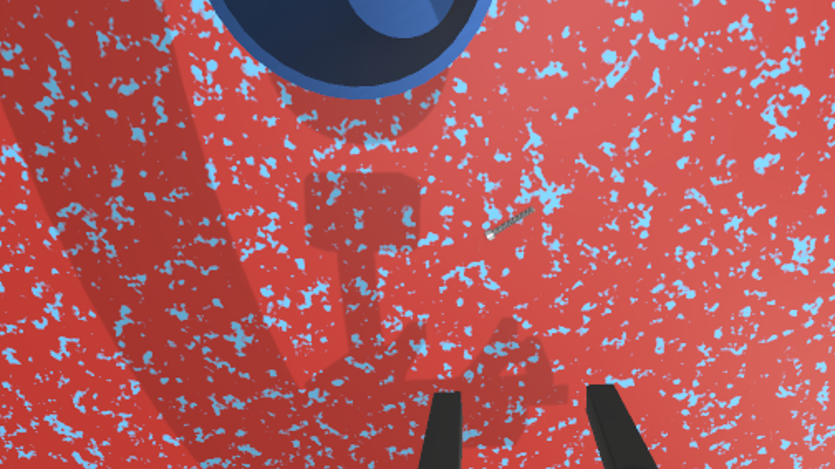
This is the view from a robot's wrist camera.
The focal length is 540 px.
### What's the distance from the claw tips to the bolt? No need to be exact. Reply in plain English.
Measured from the fingertips, the bolt is 4 inches away.

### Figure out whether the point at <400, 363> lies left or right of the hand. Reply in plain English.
For alignment with the point at <400, 363>, the direction of travel is left.

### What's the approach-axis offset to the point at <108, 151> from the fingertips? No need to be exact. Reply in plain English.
Only counting the approach direction, the point at <108, 151> is forward of the fingertip plane by 4 inches.

